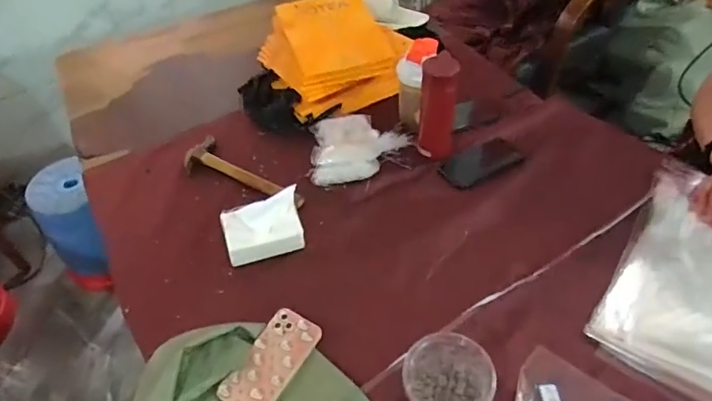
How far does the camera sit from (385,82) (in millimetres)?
1102

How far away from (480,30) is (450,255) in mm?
1055

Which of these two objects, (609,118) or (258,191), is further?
(609,118)

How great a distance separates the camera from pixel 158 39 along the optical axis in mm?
1347

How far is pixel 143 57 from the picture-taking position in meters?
1.343

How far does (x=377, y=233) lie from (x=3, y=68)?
4.850 ft

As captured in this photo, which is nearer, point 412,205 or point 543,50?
point 412,205

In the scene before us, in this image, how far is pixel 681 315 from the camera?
0.754 metres

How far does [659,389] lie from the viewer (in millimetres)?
679

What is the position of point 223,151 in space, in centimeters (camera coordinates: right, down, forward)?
(-27.0, -10.1, 103.0)

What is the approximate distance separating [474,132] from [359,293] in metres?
0.453

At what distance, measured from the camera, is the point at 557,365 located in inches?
25.81

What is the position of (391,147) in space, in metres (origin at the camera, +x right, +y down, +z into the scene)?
(0.073, -0.107, 1.035)

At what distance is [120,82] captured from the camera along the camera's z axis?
1.325m

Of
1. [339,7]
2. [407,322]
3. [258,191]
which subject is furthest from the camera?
[339,7]

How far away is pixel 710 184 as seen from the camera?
864 millimetres

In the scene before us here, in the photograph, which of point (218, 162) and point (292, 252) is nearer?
point (292, 252)

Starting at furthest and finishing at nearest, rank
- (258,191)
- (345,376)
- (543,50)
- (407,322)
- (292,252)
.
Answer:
(543,50) > (258,191) > (292,252) > (407,322) > (345,376)

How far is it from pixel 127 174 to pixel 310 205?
385mm

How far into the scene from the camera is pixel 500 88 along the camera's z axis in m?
1.168

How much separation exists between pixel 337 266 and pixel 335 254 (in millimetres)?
23

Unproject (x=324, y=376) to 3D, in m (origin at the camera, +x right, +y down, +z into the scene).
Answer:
(-0.044, 0.244, 0.705)

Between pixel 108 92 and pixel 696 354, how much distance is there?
53.72 inches
